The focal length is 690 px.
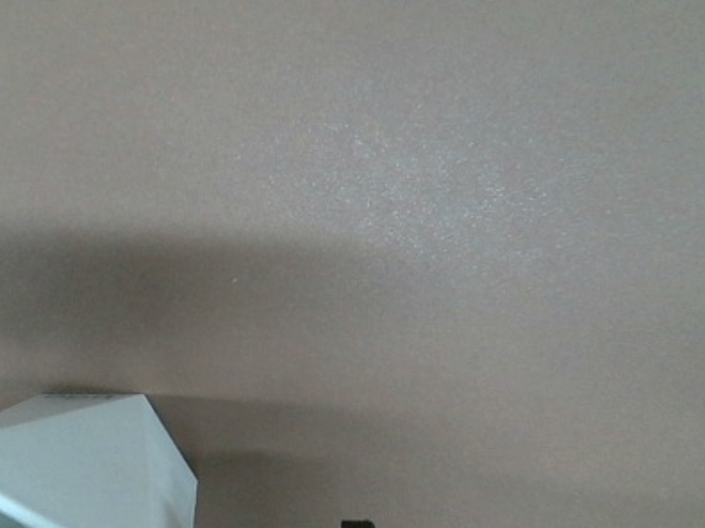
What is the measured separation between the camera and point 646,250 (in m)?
0.209

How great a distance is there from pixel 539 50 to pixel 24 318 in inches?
6.55

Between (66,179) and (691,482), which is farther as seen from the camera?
(691,482)

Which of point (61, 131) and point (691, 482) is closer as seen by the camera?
point (61, 131)

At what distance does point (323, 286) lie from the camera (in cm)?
20.1

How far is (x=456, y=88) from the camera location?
0.660 ft

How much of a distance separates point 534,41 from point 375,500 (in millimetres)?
140

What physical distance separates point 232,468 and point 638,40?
0.168m

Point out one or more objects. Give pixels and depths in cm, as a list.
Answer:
- cup [81,489]: 13.0 cm

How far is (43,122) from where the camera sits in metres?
0.191

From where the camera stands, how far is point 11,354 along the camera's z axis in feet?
0.635

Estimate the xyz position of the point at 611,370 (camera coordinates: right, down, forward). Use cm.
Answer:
(7.5, 3.2, 21.0)

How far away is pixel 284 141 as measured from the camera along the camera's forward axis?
7.79 inches

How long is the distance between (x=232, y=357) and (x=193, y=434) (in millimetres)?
26

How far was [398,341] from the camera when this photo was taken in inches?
8.04

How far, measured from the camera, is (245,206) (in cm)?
19.8

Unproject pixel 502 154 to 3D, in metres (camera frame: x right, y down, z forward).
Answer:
(0.042, -0.031, 0.204)
